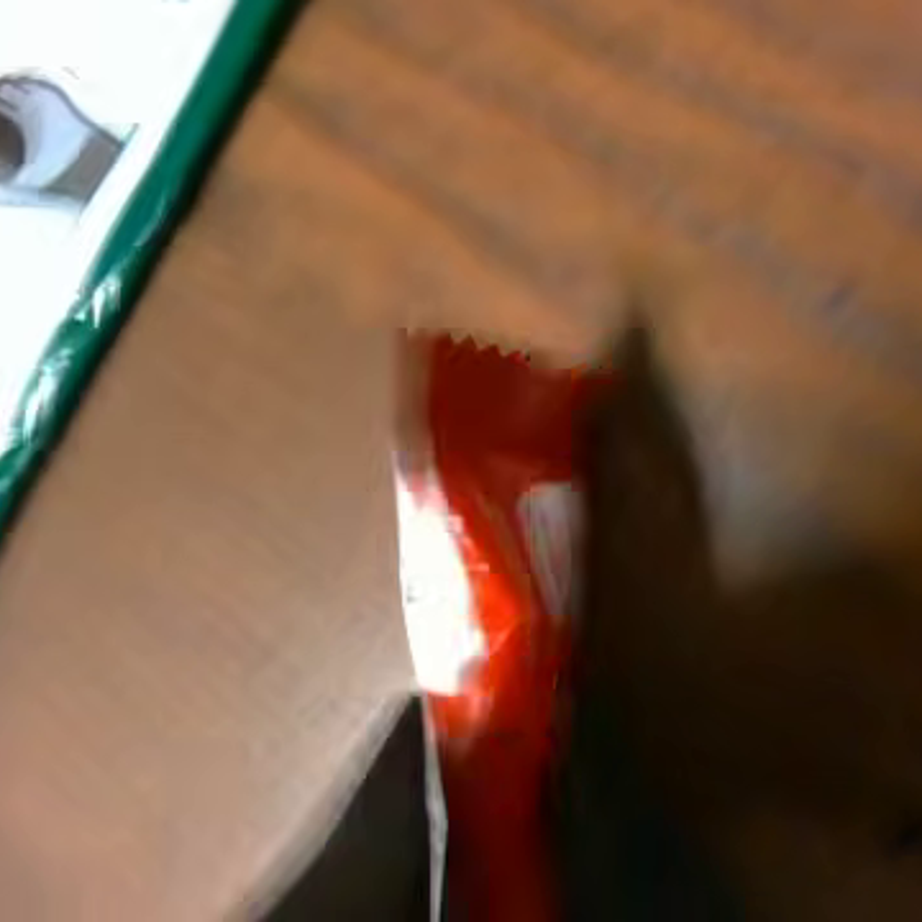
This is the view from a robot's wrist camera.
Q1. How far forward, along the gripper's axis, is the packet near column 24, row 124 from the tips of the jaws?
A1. 61 millimeters

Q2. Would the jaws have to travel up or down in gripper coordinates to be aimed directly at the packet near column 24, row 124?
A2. up

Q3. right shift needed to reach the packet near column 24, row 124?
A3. no

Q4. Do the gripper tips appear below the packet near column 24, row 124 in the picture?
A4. yes

